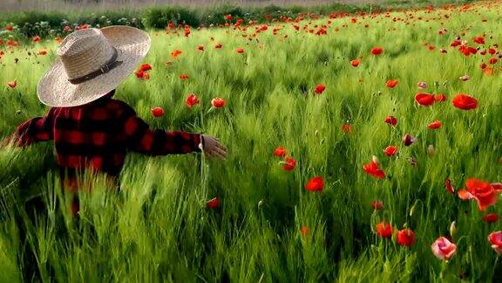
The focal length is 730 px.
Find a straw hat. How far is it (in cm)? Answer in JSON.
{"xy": [91, 65], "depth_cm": 256.2}
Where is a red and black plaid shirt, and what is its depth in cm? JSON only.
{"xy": [102, 135], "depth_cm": 253.6}
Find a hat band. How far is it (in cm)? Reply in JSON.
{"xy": [99, 71], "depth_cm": 258.0}
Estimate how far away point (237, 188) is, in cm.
227.4
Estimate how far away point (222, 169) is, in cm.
243.2
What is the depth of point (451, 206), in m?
2.192
